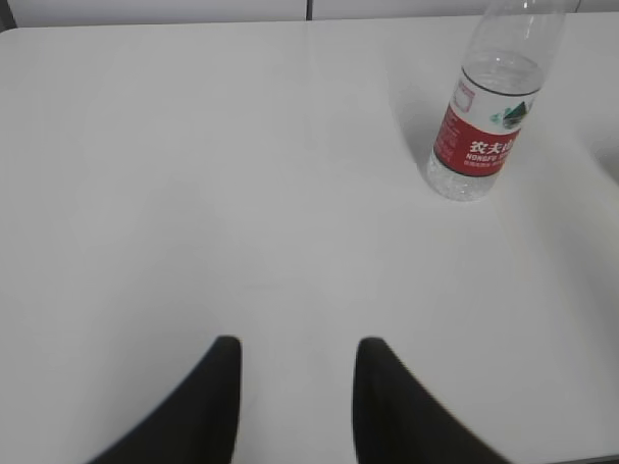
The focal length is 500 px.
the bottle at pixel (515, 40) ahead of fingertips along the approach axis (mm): 251
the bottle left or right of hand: right
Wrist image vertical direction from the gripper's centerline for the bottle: up
